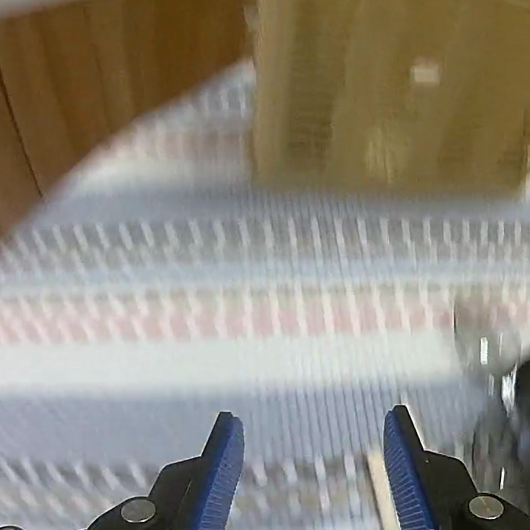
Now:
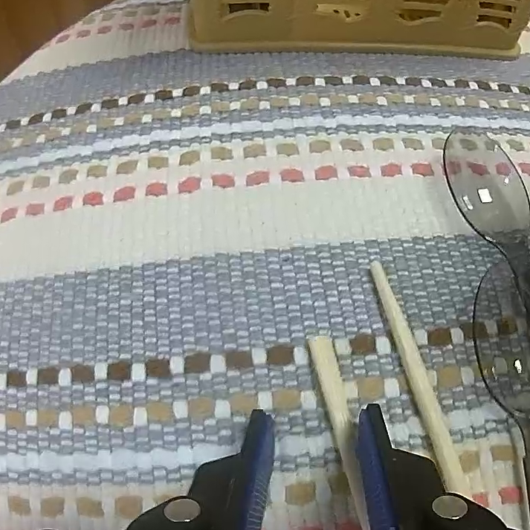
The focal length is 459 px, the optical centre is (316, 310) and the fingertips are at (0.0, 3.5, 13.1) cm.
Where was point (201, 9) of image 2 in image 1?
[264, 150]
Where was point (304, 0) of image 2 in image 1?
[355, 150]
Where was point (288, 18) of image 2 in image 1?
[339, 163]
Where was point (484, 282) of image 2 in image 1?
[482, 418]
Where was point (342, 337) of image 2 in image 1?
[365, 454]
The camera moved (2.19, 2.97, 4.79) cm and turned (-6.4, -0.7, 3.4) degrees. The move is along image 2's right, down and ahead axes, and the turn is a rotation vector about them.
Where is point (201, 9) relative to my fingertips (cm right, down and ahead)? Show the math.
Match in image 1: (264, 150)
Lens distortion: too large to triangulate
Estimated depth ≈ 17.7 cm
Right of the camera ≈ -5.4 cm
Down from the camera ≈ -14.2 cm
Offset = (right, down, depth) − fingertips = (-5.4, -14.2, 17.7) − (0.0, 3.5, 13.1) = (-5.4, -17.7, 4.6) cm
Between the fingers? no
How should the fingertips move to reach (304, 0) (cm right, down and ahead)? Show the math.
Match in image 1: (355, 150)
Lens distortion: too large to triangulate
Estimated depth ≈ 17.6 cm
Right of the camera ≈ -0.5 cm
Down from the camera ≈ -14.3 cm
Offset = (right, down, depth) − fingertips = (-0.5, -14.3, 17.6) − (0.0, 3.5, 13.1) = (-0.5, -17.8, 4.5) cm
Between the fingers? no
